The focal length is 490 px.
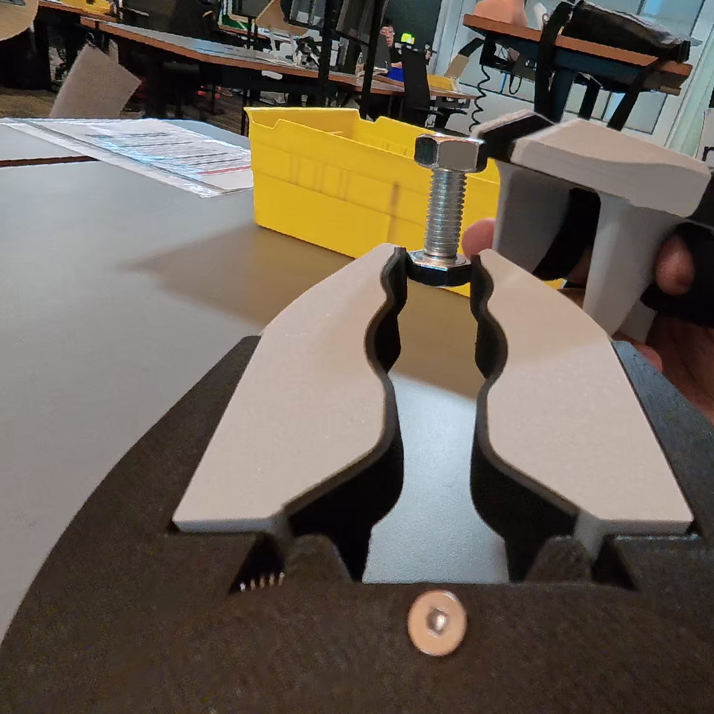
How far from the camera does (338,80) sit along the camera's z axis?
2.783m

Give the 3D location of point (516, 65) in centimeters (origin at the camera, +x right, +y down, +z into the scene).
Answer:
(59.2, -109.3, 161.2)

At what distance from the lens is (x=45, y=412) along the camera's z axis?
0.245m

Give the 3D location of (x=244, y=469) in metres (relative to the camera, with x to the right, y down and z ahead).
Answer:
(-0.015, 0.015, 0.077)

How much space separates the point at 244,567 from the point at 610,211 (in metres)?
0.117

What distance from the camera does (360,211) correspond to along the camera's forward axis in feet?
1.330

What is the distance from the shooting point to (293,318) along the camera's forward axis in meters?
0.104

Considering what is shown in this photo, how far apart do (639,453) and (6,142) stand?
677mm

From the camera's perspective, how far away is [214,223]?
1.514 feet

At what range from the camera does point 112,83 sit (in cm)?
246.6

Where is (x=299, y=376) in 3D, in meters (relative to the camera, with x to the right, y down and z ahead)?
(-0.009, 0.003, 0.090)

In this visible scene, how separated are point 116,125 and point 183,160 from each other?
0.166 m

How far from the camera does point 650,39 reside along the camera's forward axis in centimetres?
122.0

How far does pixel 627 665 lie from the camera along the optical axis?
4.7cm

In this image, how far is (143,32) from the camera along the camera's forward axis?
87.52 inches
